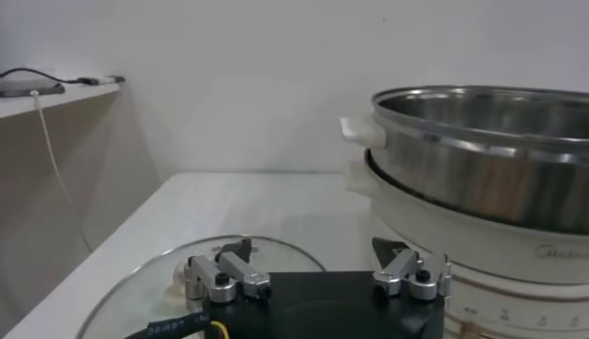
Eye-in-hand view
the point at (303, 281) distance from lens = 16.7 centimeters
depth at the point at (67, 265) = 84.3 centimeters
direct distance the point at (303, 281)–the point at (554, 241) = 20.3 centimeters
